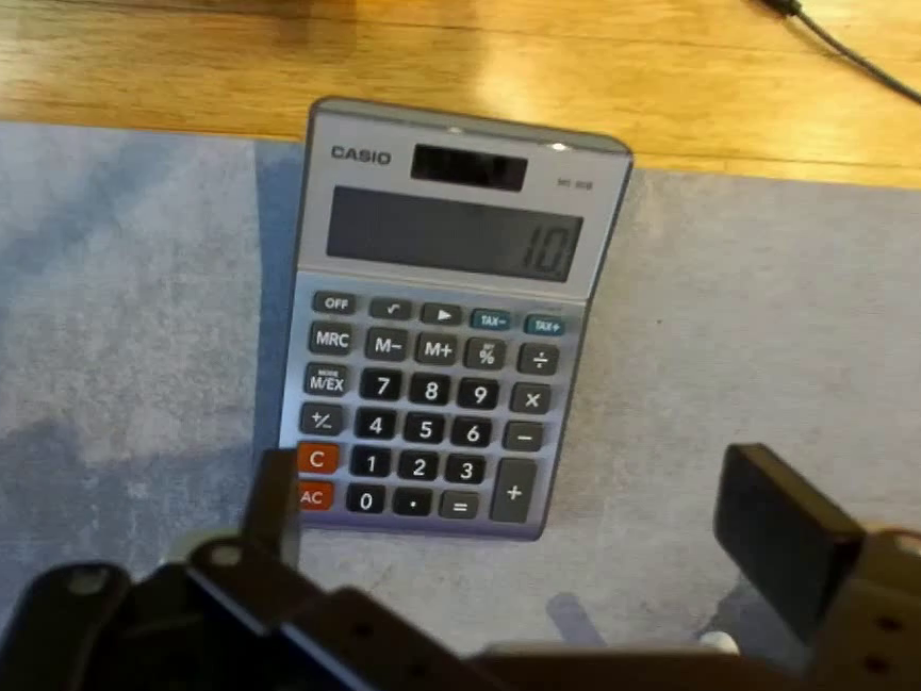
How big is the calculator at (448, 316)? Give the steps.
Actual span ~ 14.4 cm
Edge pixels: (422, 532), (474, 117)
Span in the image = sqrt((474 - 422)**2 + (532 - 117)**2) = 418 px
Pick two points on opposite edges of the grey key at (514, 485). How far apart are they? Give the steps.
Actual span ~ 2.4 cm
Edge pixels: (508, 520), (519, 459)
Span in the image = sqrt((519 - 508)**2 + (520 - 459)**2) = 62 px
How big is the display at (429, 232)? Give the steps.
Actual span ~ 8.1 cm
Edge pixels: (331, 220), (572, 251)
Span in the image = sqrt((572 - 331)**2 + (251 - 220)**2) = 243 px
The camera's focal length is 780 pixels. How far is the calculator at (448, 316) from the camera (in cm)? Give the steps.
Distance = focal length * actual span / span in the image = 780 * 14.4 / 418 = 26.9 cm
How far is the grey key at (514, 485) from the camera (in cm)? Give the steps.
Distance = focal length * actual span / span in the image = 780 * 2.4 / 62 = 30.2 cm
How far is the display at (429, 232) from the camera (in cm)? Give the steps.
Distance = focal length * actual span / span in the image = 780 * 8.1 / 243 = 26.0 cm
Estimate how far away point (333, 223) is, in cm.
24.7
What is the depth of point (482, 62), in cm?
26.4
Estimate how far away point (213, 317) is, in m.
0.268
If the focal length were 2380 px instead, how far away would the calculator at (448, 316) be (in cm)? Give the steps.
Distance = focal length * actual span / span in the image = 2380 * 14.4 / 418 = 82.0 cm
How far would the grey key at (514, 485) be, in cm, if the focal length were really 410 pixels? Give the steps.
Distance = focal length * actual span / span in the image = 410 * 2.4 / 62 = 15.9 cm
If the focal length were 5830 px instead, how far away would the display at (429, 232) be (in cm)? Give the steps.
Distance = focal length * actual span / span in the image = 5830 * 8.1 / 243 = 194.3 cm
